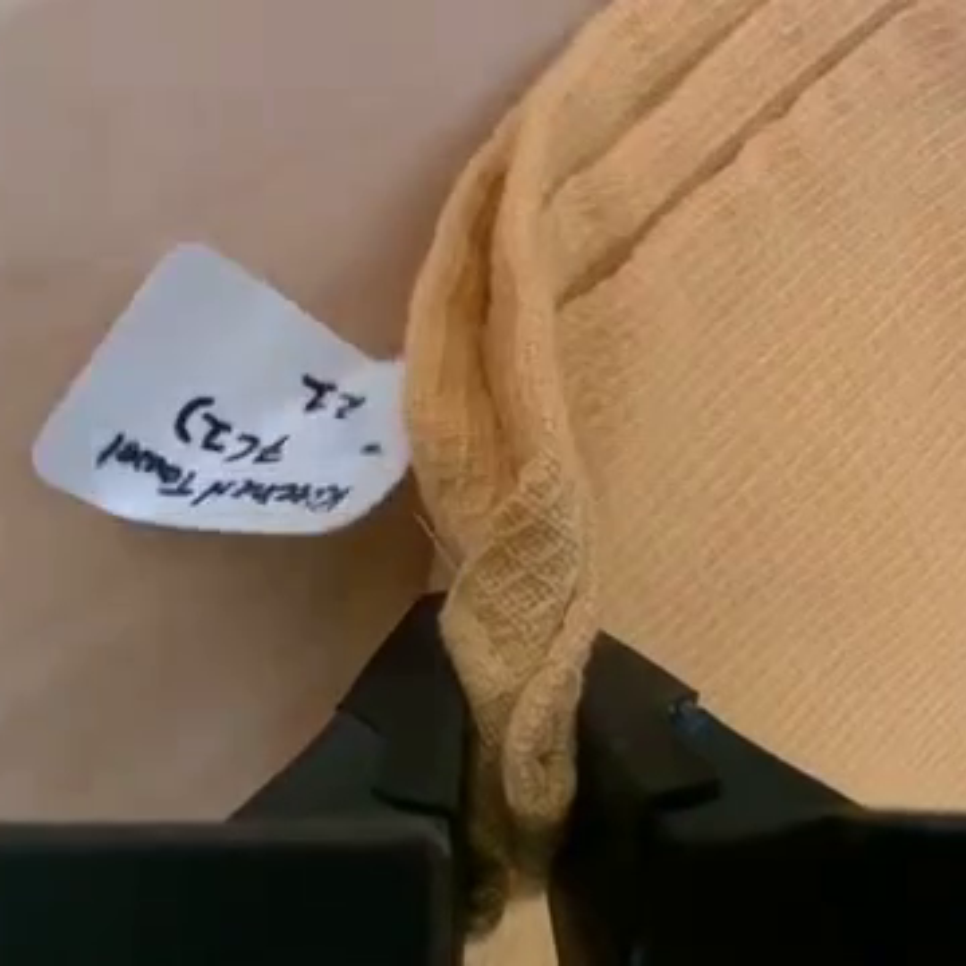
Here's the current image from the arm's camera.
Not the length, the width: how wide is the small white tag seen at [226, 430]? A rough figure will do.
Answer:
40 millimeters
